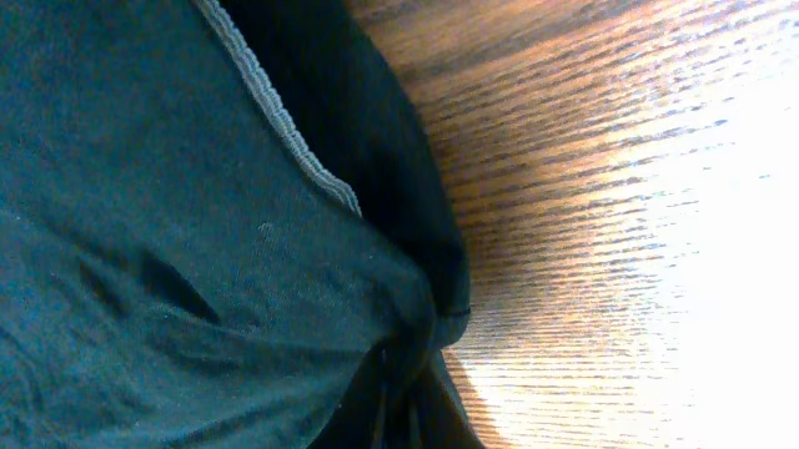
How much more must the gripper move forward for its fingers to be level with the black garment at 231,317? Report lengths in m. For the fingertips to be even with the black garment at 231,317, the arm must advance 0.016m.
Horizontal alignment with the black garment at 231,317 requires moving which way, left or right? Horizontally, the black garment at 231,317 is offset from the gripper to the left.
